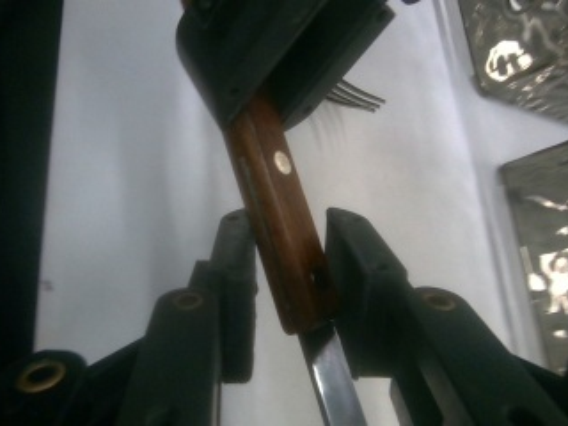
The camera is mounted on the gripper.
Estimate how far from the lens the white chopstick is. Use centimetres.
There isn't a white chopstick in this view.
Find a handle. Give the pixel, then the depth in centimetres.
281,240, 8 cm
